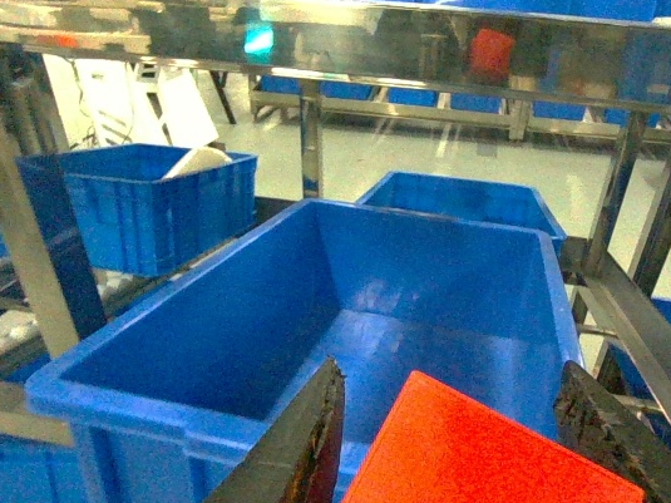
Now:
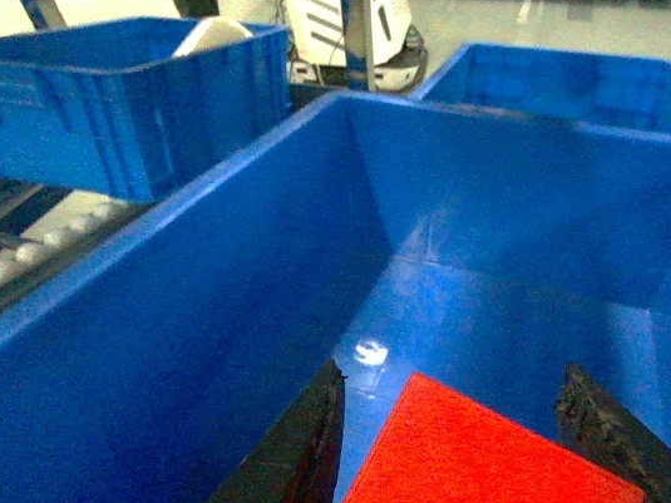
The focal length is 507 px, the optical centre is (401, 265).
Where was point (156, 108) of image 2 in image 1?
[169, 208]
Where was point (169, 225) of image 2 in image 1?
[227, 260]
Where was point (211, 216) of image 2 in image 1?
[243, 260]
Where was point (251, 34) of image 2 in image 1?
[231, 160]
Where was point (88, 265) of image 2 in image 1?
[193, 274]
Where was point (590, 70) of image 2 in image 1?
[479, 192]
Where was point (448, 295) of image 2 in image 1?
[380, 333]
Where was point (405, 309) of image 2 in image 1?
[351, 340]
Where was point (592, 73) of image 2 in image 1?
[481, 194]
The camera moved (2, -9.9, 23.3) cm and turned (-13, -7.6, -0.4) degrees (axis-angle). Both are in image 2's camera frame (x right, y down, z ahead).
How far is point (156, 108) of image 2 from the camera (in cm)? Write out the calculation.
Match in image 1: (169, 208)
Lens distortion: small
Corrected for the turn = (169, 208) rotated by (13, 7.6, 0.4) degrees = (237, 91)
Parallax in x = 237 − 156 = 81 px
Pixels from centre = 237 − 401 = -164 px
Depth = (focal length × move right − pixels from centre × move ahead) ÷ parallax = (507 × 2 − (-164) × 23.3) ÷ 81 = (1014 − (-3821.2)) ÷ 81 = 4835.2 ÷ 81 = 59.7 cm
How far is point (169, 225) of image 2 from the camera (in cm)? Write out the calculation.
Match in image 1: (227, 260)
Lens distortion: small
Corrected for the turn = (227, 260) rotated by (13, 7.6, 0.4) degrees = (296, 144)
Parallax in x = 296 − 169 = 127 px
Pixels from centre = 296 − 401 = -105 px
Depth = (focal length × move right − pixels from centre × move ahead) ÷ parallax = (507 × 2 − (-105) × 23.3) ÷ 127 = (1014 − (-2446.5)) ÷ 127 = 3460.5 ÷ 127 = 27.2 cm
